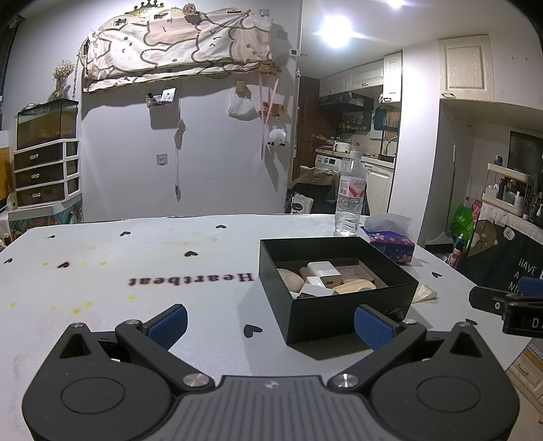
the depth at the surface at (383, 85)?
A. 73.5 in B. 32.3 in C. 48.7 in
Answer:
A
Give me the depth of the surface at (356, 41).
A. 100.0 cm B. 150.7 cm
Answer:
B
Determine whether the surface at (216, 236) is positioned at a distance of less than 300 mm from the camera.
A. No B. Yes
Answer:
A
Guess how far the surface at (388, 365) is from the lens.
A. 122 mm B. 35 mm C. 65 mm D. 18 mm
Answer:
C
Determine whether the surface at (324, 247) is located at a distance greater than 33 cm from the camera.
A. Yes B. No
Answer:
A
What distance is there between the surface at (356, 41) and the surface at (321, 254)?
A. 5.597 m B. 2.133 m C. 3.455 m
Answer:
B
